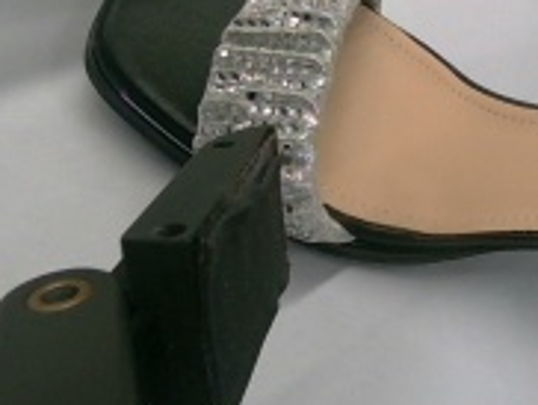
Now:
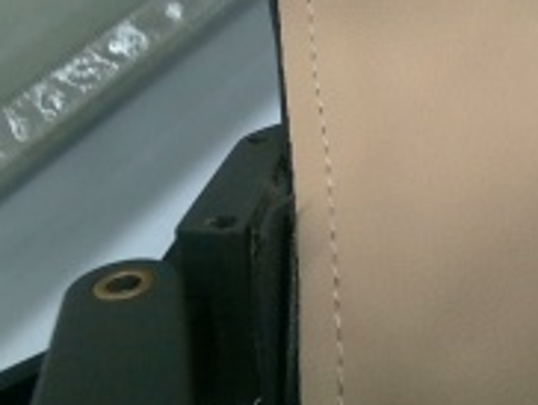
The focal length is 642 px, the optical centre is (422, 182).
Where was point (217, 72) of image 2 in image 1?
out of view
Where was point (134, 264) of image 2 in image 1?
on the gripper
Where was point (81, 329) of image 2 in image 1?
on the gripper
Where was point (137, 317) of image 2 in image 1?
on the gripper
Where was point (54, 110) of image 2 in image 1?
out of view
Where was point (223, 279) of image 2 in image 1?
on the gripper
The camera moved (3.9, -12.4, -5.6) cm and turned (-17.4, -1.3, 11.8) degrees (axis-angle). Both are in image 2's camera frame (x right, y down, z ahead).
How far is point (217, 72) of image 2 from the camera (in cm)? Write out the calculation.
In image 1: out of view, so can't triangulate
Estimated depth ≈ 27.6 cm
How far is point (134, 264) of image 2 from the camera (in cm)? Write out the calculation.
In image 1: it moves with the camera, so can't triangulate
Estimated depth ≈ 7.7 cm
